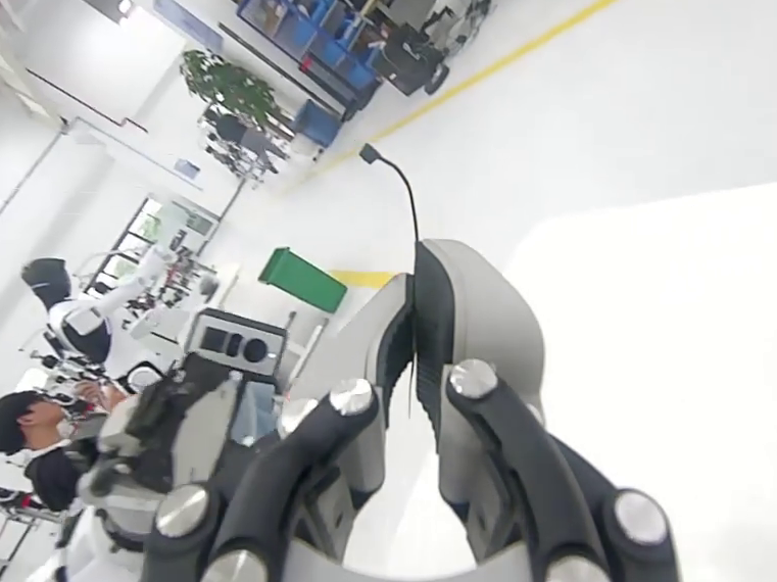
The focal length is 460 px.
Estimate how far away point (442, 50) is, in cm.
364.6
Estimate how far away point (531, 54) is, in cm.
243.8
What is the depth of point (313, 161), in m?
5.291
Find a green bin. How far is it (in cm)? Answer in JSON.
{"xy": [287, 272], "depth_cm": 256.5}
